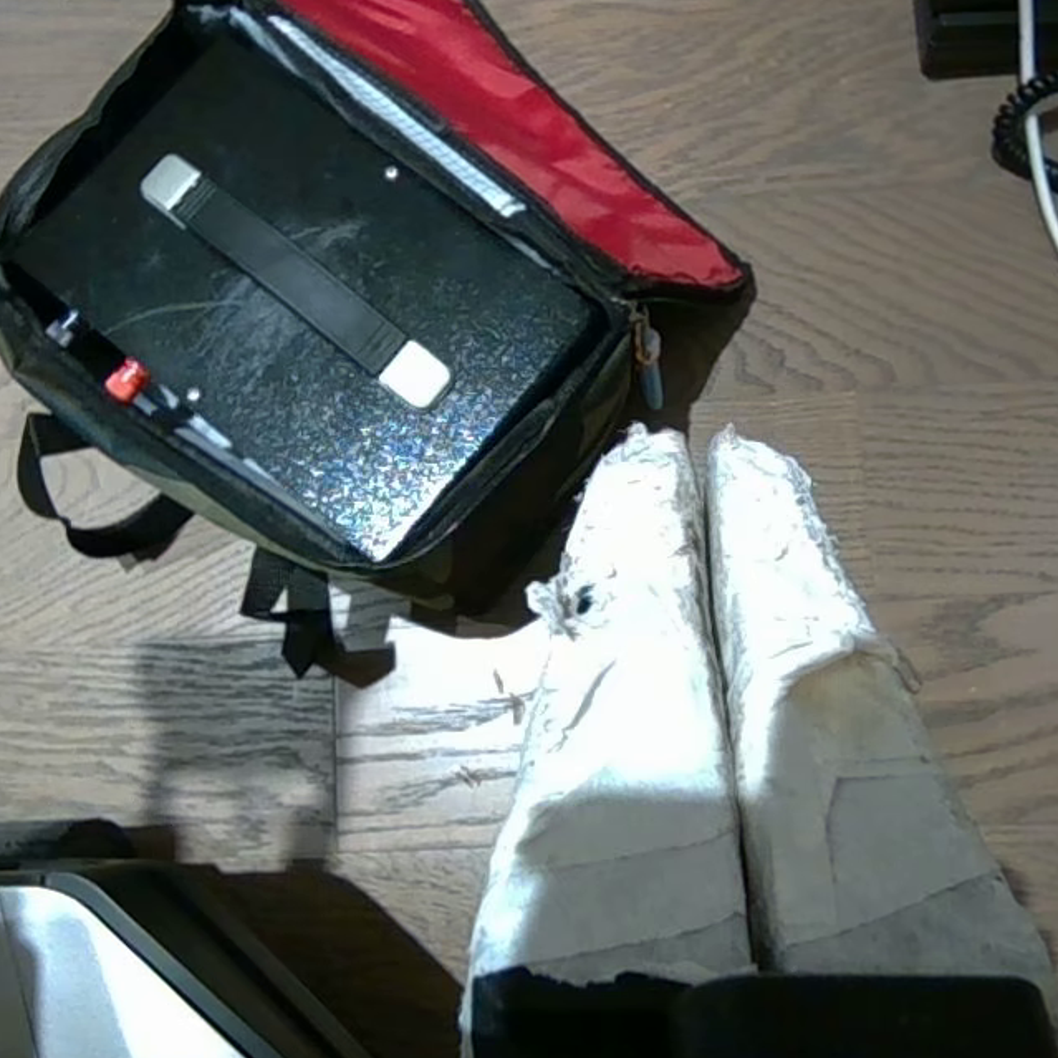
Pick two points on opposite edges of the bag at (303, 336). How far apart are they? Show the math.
Physical size ≈ 42.2 cm
Edges: (112, 555), (536, 72)
Size in the image = sqrt((536 - 112)^2 + (555 - 72)^2) = 643 px
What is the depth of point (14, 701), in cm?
66.5
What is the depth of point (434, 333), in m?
0.53
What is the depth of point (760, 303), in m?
0.69
